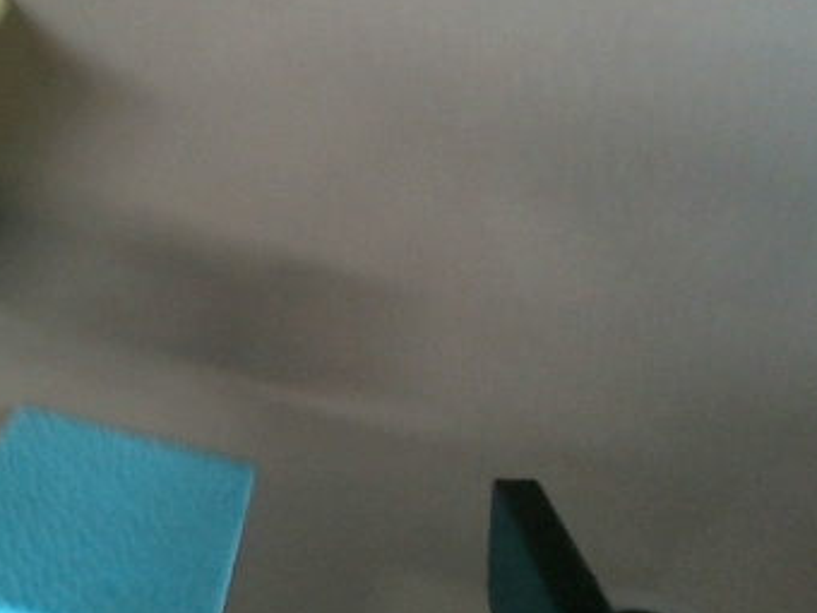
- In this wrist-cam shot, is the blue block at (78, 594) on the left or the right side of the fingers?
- Left.
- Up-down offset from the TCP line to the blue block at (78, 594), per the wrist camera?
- 1.6 centimeters down.
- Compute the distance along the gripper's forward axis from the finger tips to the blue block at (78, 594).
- About 0.5 centimeters.
